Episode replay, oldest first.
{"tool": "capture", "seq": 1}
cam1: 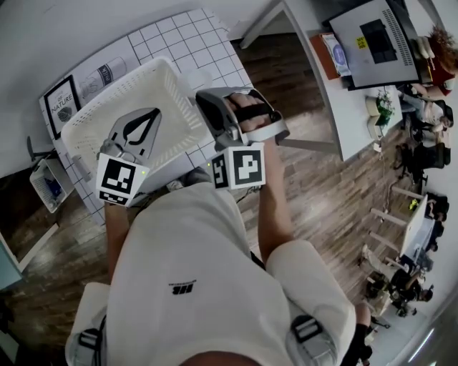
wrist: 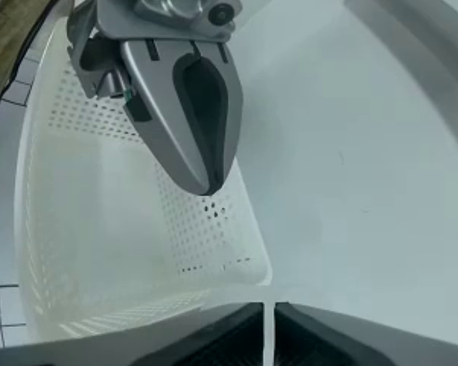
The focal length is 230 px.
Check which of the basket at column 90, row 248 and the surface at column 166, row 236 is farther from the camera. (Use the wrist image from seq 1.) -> surface at column 166, row 236
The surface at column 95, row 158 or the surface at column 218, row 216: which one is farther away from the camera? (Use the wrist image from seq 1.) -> surface at column 95, row 158
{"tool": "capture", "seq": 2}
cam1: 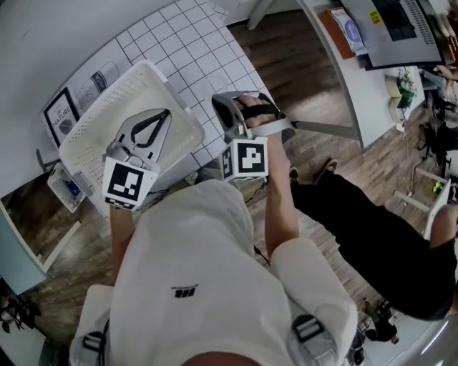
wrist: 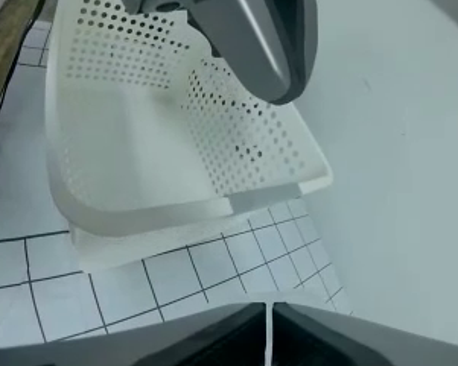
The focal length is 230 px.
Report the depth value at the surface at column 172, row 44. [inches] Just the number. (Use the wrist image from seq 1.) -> 5.3
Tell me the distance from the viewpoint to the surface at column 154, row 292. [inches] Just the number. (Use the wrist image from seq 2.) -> 11.4
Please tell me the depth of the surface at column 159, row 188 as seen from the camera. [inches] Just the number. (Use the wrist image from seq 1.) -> 18.7
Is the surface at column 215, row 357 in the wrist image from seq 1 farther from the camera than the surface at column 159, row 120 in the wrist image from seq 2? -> no
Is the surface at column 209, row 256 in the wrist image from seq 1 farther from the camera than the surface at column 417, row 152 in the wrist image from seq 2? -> no
